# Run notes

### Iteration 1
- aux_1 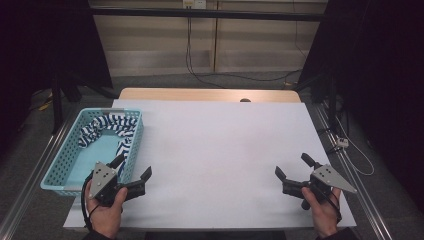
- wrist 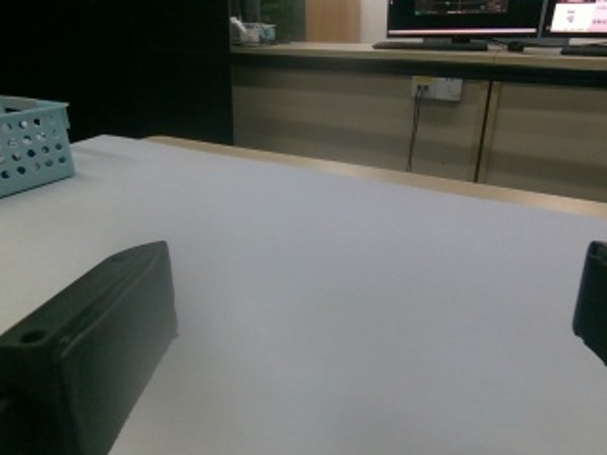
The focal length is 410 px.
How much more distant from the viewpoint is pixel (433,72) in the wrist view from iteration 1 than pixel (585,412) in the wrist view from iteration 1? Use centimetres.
about 109.6 cm

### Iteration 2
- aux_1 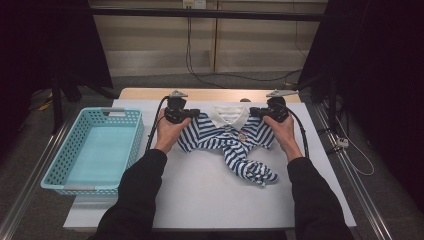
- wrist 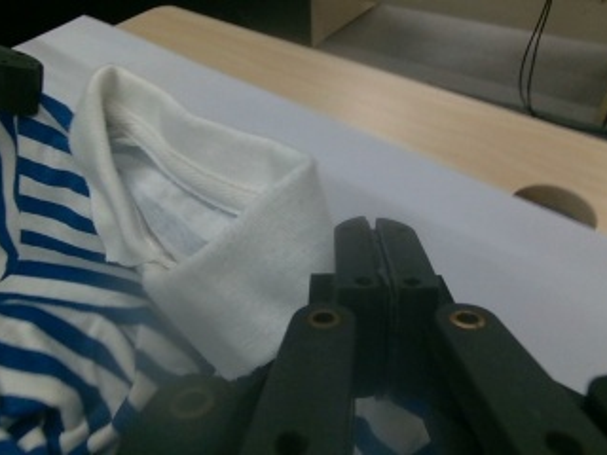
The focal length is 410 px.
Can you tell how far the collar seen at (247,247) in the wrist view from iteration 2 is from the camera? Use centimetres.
about 11.3 cm

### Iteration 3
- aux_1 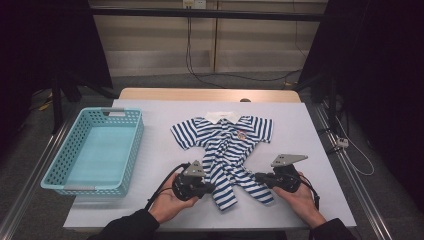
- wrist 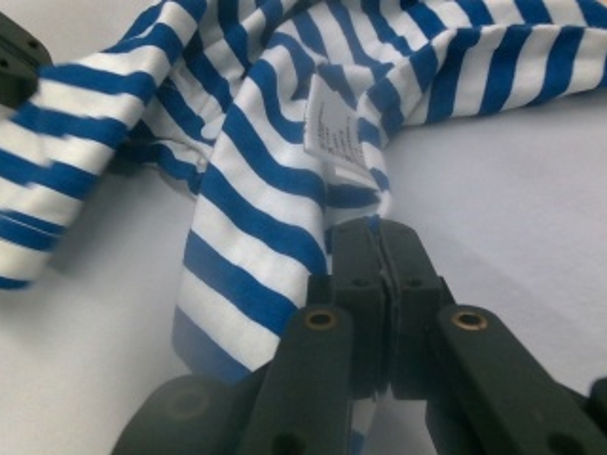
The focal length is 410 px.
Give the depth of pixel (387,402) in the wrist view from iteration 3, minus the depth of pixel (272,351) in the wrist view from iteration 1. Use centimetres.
-13.1 cm
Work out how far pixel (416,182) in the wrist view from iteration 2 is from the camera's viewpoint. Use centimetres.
about 23.9 cm
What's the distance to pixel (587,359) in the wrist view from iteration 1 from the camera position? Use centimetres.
about 20.9 cm
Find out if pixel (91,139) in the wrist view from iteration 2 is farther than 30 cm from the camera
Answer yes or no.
no
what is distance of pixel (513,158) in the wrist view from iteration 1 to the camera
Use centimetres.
about 135.1 cm
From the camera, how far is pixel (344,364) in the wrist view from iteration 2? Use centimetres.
about 5.9 cm
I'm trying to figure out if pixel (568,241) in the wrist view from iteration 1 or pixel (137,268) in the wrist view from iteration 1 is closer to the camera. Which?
pixel (137,268) in the wrist view from iteration 1
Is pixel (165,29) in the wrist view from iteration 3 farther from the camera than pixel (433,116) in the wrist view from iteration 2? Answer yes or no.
no
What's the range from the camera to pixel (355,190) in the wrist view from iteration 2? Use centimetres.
about 24.2 cm
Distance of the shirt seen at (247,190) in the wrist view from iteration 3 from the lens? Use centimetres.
about 10.9 cm
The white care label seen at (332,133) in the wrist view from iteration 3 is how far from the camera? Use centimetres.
about 11.1 cm
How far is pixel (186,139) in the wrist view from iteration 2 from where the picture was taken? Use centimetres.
about 16.2 cm
